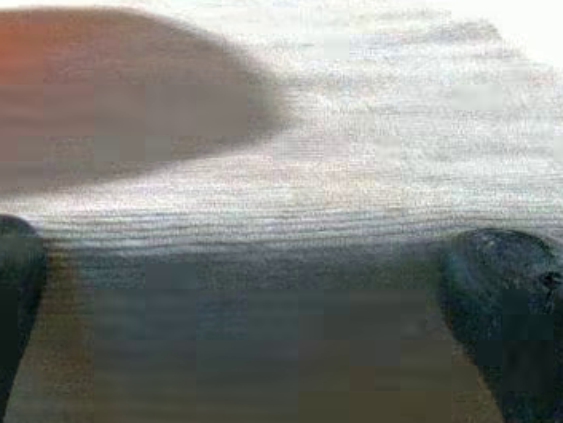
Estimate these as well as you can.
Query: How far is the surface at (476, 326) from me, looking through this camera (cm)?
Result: around 10 cm
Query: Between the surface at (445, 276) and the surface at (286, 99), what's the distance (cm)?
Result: around 8 cm
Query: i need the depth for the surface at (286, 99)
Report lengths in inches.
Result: around 6 in
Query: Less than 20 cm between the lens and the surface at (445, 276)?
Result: yes
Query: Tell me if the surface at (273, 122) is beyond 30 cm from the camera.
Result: no
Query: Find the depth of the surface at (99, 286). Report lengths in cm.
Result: around 10 cm
